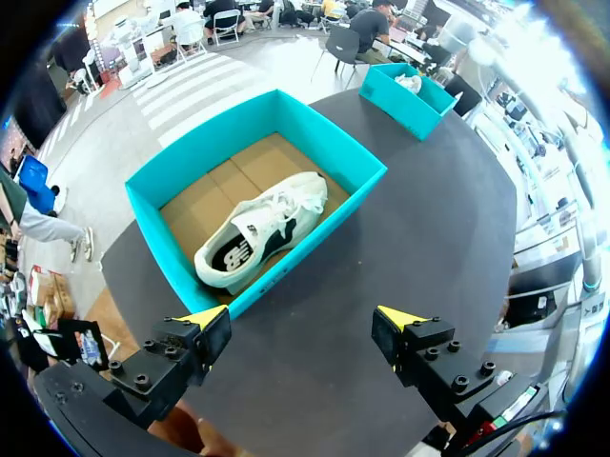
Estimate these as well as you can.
Between pixel (x=228, y=155) and pixel (x=435, y=335), the one that lies farther from the camera is pixel (x=228, y=155).
Measured from the camera, pixel (x=437, y=202) is 49.4 cm away.
Along the camera's viewing axis, pixel (x=358, y=207) is 44.6 cm out.
Of pixel (x=193, y=347) and pixel (x=276, y=129), the one sitting further away is pixel (x=276, y=129).
The picture puts pixel (x=242, y=185) at a depth of 41.9 cm.
The estimated distance from pixel (x=242, y=185) to pixel (x=276, y=129) is 18.4 cm.
